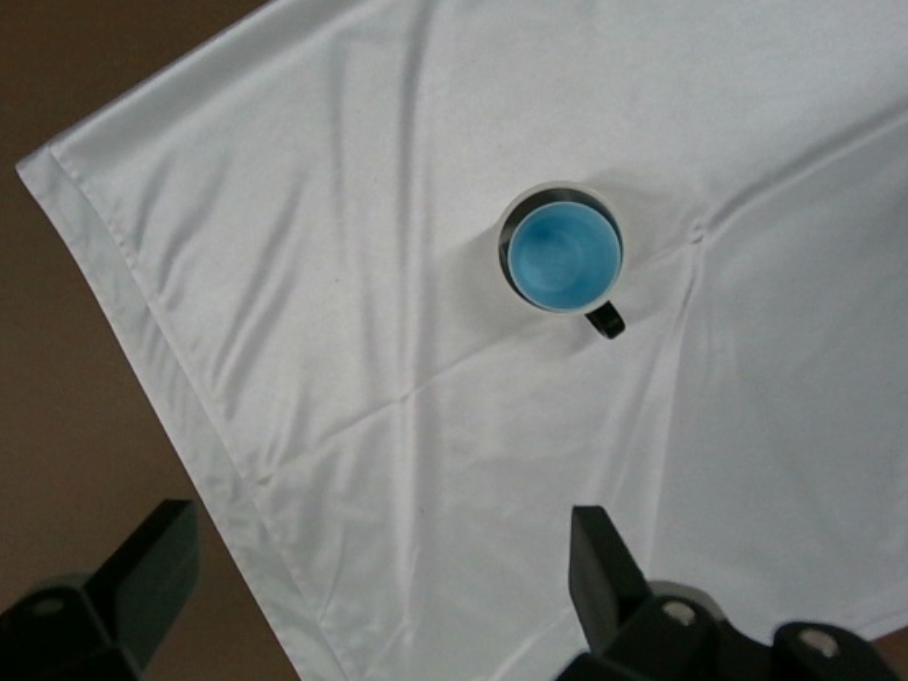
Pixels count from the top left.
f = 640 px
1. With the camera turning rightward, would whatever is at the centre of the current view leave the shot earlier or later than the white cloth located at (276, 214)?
Later.
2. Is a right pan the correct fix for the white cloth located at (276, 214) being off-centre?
No.
